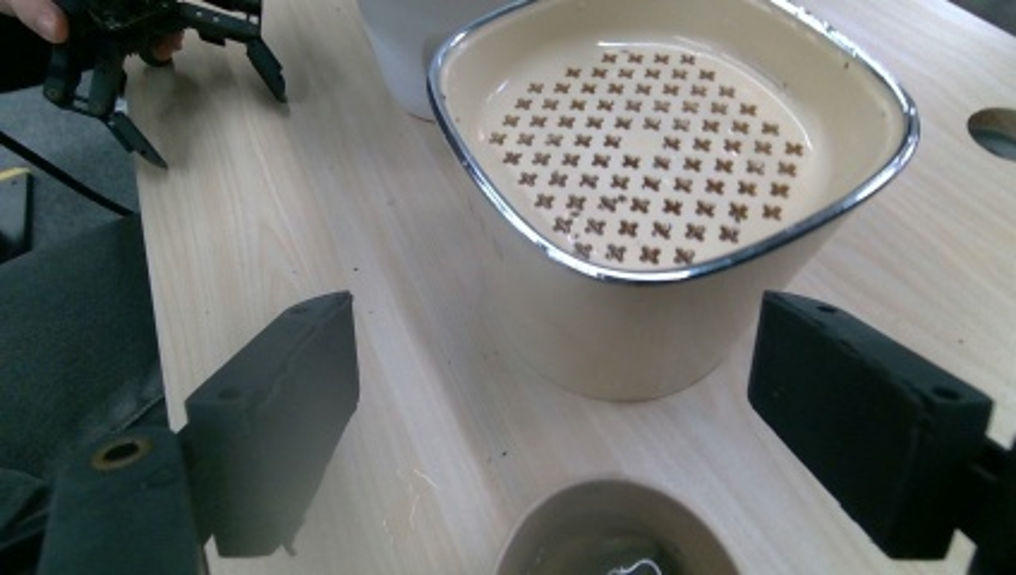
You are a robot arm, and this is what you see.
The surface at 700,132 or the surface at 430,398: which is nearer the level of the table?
surface at 430,398
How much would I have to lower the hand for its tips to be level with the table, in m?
0.149
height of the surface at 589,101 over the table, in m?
0.104
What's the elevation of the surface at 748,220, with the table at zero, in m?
0.103
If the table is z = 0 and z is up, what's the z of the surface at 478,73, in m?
0.116
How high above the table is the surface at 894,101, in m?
0.129
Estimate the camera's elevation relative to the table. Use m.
0.248
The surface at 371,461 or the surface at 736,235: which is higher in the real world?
surface at 736,235
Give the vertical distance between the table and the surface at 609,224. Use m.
0.103
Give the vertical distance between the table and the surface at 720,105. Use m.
0.103
